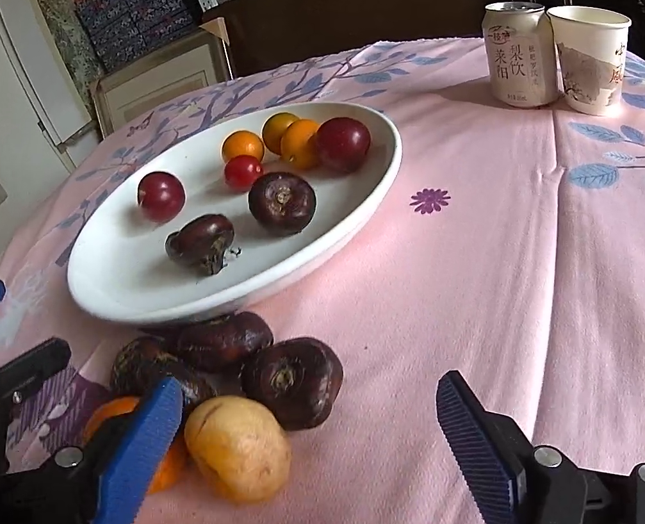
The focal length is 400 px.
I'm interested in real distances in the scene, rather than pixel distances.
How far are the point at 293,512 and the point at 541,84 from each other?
34.7 centimetres

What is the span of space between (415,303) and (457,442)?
0.097 meters

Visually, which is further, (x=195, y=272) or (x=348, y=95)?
(x=348, y=95)

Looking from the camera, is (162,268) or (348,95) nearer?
(162,268)

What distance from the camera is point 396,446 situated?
0.138 meters

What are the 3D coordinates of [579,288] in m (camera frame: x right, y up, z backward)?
(0.121, -0.012, -0.158)

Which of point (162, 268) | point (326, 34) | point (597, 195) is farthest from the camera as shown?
point (326, 34)

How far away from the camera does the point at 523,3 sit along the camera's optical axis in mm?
264

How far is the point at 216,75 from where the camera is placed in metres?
1.133

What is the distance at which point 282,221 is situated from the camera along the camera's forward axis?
0.786 feet

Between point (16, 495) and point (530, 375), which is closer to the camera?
point (16, 495)

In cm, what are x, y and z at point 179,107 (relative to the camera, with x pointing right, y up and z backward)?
(-23.0, 25.2, -57.8)

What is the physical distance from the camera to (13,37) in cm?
93.5

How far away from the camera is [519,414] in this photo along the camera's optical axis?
12.9cm

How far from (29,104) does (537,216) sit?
1.595 m

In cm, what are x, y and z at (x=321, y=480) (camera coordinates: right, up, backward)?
(0.0, -8.4, -13.6)

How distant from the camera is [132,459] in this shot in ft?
0.250

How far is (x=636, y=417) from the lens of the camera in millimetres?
106

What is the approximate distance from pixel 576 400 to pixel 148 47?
162.5cm

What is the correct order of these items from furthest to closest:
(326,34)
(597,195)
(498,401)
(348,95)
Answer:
(326,34) > (348,95) > (597,195) > (498,401)

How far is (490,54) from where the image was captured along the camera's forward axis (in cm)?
28.7

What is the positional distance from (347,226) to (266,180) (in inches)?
3.40

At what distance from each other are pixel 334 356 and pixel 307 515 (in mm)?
66
